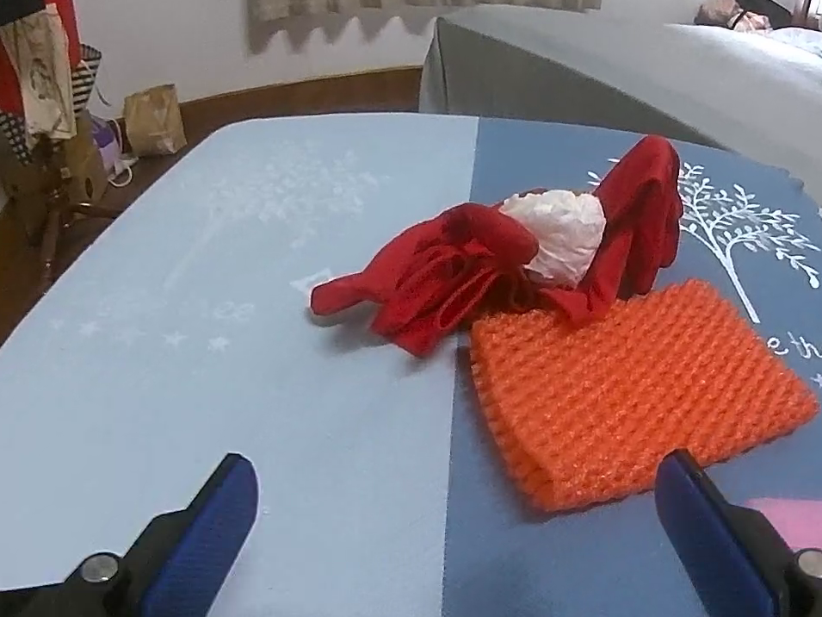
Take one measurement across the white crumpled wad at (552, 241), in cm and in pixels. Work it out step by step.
Real span ≈ 4.4 cm
Edge pixels: (552, 190), (552, 284)
Span in pixels = 284 − 190 = 94 px
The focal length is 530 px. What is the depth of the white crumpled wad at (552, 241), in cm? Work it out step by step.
Depth = focal length × real span ÷ span in pixels = 530 × 4.4 ÷ 94 = 24.8 cm
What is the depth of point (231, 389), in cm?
22.1
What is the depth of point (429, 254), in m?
0.237
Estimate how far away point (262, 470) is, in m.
0.190
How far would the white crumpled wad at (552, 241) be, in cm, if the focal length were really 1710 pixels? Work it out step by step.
Depth = focal length × real span ÷ span in pixels = 1710 × 4.4 ÷ 94 = 80.0 cm
